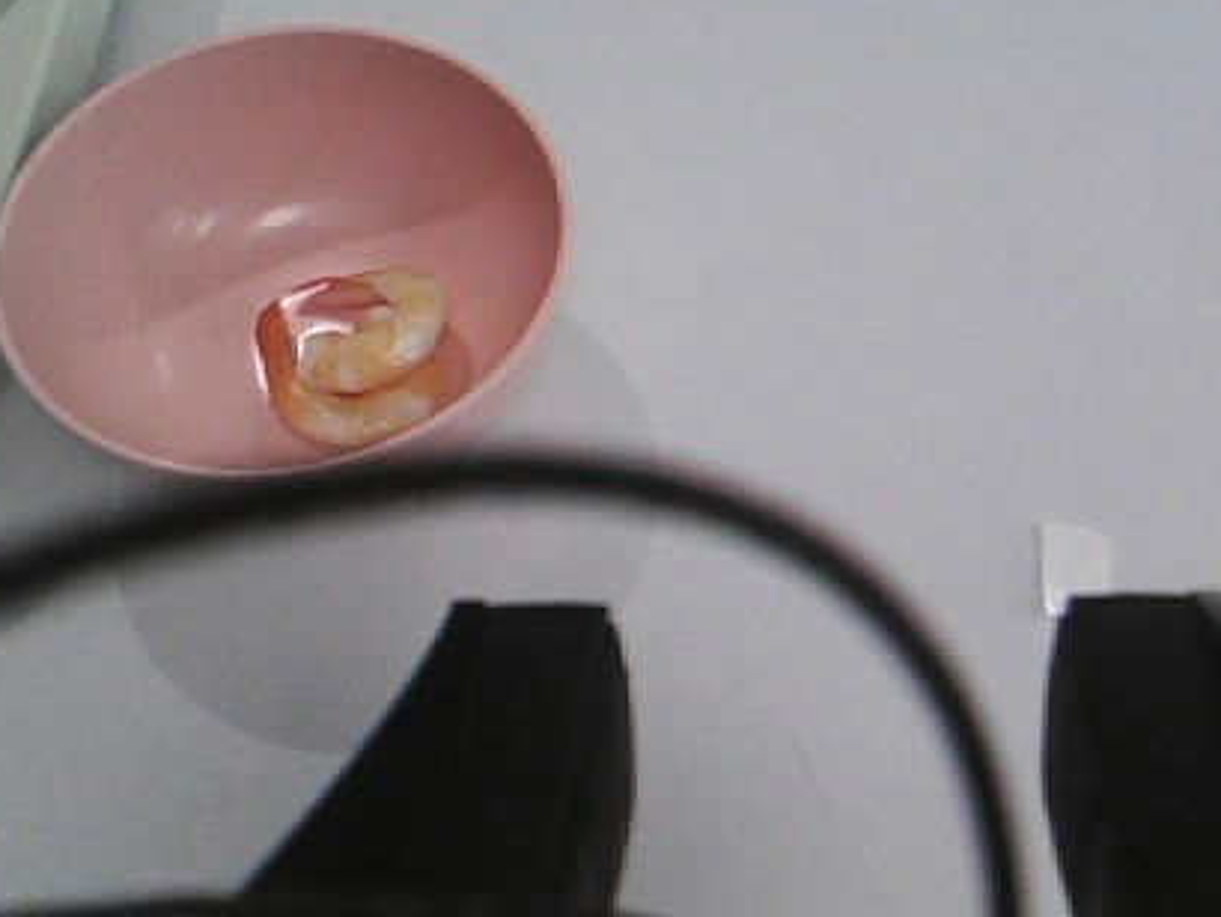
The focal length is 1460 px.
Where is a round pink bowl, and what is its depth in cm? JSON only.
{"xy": [257, 165], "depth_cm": 40.4}
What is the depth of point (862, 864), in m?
0.345
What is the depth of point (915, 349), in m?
0.424
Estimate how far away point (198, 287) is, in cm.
39.7
